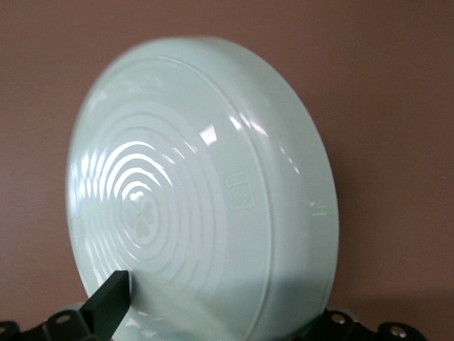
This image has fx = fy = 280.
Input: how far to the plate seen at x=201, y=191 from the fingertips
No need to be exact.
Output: It measures 8 cm.
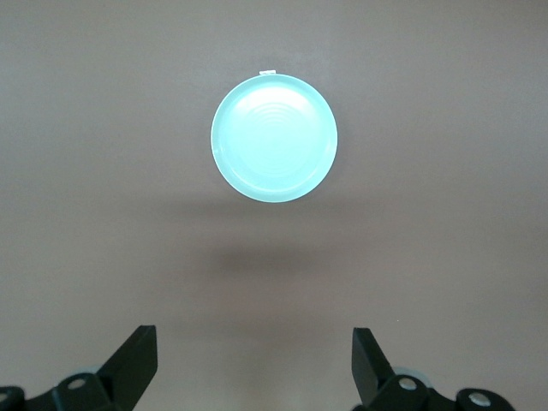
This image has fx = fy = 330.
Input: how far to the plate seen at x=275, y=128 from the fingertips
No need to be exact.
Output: It measures 38 cm.
